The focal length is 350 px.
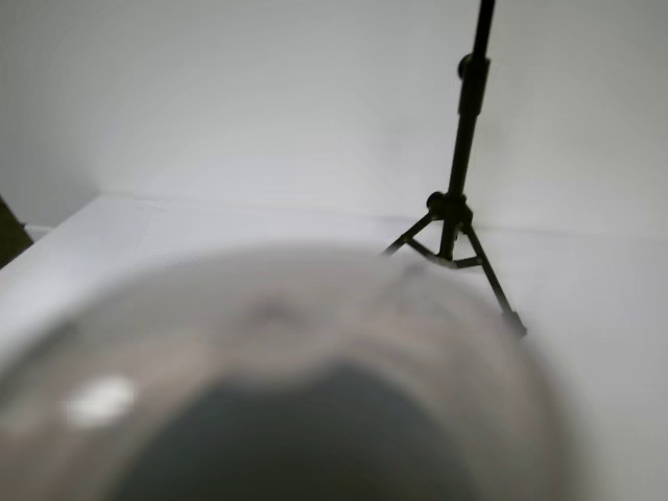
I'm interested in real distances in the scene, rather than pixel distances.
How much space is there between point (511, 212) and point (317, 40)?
0.979 ft

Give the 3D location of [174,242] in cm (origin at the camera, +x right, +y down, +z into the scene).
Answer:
(-22.2, -1.8, 46.3)

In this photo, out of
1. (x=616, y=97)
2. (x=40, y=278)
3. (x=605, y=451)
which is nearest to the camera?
(x=605, y=451)

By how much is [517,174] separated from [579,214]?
0.092m

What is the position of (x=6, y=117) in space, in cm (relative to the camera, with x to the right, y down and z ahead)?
(-48.8, -20.1, 50.2)

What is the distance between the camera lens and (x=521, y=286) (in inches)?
15.46

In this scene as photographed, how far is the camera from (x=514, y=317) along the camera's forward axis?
0.351m

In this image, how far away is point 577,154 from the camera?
383 mm

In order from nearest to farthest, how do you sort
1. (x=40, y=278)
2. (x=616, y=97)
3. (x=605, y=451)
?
(x=605, y=451)
(x=616, y=97)
(x=40, y=278)

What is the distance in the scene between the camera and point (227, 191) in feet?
1.667

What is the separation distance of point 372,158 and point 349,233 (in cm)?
9.8

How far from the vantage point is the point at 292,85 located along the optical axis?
40.4 cm

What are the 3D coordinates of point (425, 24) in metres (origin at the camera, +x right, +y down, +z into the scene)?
(0.076, -0.221, 0.340)

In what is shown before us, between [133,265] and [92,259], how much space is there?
61 millimetres

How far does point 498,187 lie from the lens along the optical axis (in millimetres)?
426

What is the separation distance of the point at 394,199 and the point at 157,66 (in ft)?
1.074

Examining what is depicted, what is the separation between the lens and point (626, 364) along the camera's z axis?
311mm

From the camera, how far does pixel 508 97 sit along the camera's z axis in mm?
364

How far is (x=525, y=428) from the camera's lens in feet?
0.654

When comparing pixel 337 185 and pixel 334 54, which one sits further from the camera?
pixel 337 185

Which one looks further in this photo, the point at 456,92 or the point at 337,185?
the point at 337,185

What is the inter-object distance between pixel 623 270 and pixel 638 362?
0.122m

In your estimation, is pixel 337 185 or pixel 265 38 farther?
pixel 337 185
